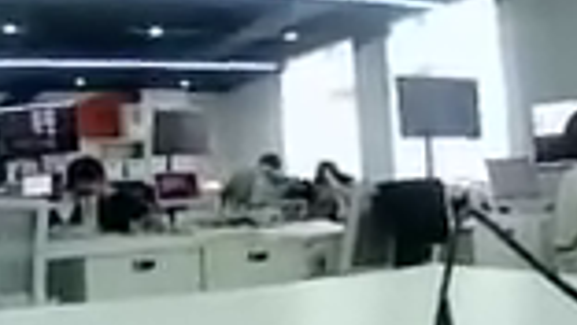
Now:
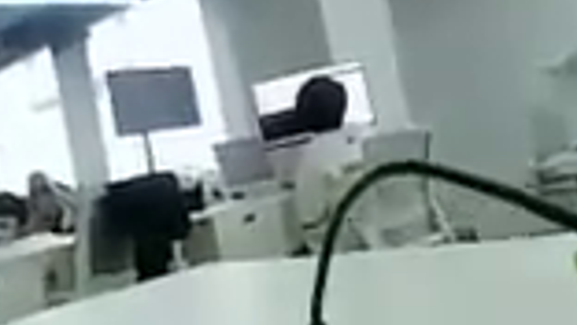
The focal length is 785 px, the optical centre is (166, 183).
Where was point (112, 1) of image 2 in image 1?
[413, 4]
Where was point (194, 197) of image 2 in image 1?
[458, 206]
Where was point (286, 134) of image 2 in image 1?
[553, 158]
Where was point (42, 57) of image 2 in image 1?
[343, 48]
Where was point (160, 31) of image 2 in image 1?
[457, 38]
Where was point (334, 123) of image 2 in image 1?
out of view
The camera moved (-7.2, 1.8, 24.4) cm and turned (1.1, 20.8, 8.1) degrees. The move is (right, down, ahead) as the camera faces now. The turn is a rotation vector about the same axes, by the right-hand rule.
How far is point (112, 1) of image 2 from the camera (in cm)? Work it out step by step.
Match in image 1: (413, 4)
Lens distortion: too large to triangulate
Estimated depth ≈ 610.0 cm
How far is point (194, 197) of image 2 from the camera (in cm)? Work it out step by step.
Match in image 1: (458, 206)
Lens distortion: too large to triangulate
Estimated depth ≈ 317.1 cm
